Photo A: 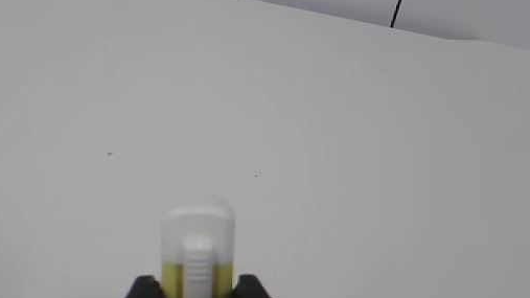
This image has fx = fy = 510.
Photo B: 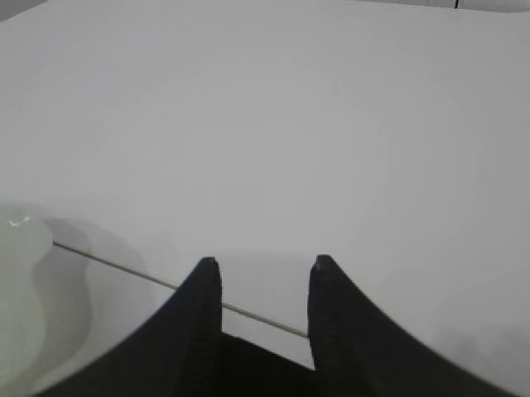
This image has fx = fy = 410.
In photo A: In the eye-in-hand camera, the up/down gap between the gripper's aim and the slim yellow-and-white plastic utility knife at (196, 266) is 0.012m up.
